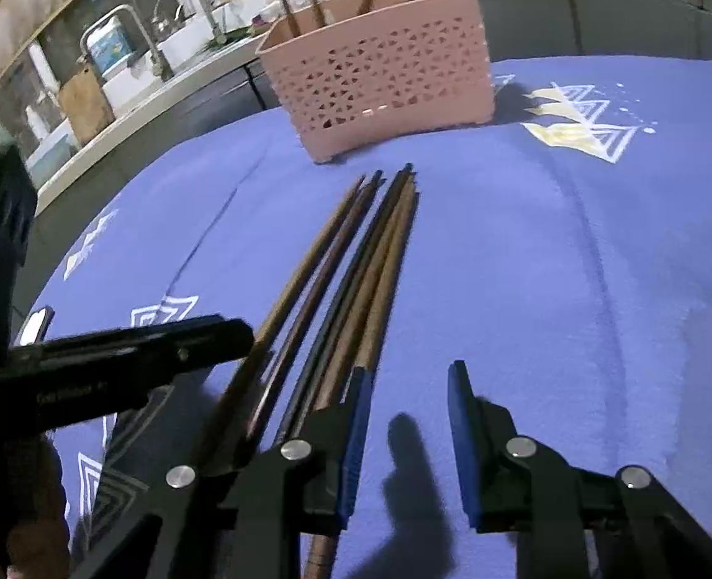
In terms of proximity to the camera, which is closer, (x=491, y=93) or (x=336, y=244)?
(x=336, y=244)

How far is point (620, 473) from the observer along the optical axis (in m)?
0.059

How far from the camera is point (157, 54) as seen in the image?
884 millimetres

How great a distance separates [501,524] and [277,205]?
0.259 m

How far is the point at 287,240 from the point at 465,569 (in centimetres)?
20.6

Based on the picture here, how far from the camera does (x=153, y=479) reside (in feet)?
0.541

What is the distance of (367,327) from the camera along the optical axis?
169 millimetres

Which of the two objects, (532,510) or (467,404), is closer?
(532,510)

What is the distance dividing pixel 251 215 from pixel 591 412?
0.258m

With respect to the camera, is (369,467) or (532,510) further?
(369,467)

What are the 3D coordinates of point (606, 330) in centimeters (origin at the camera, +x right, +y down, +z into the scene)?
(9.5, 1.6, 12.3)

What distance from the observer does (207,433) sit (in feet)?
0.539

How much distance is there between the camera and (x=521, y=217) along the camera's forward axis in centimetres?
17.9

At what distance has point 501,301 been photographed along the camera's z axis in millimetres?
153

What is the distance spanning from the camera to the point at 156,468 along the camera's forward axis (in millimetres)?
168

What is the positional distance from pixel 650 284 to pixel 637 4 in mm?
727

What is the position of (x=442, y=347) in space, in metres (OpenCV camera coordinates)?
(0.035, 0.024, 0.151)

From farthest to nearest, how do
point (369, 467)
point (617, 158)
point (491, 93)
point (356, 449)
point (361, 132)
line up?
point (361, 132) > point (491, 93) > point (617, 158) > point (369, 467) > point (356, 449)

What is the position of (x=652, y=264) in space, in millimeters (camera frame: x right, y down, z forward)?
(128, -11, 129)

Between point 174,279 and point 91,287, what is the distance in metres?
0.172

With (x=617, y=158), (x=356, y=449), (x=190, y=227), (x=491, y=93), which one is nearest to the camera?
(x=356, y=449)

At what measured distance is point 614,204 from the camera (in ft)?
0.522

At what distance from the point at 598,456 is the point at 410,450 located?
66mm
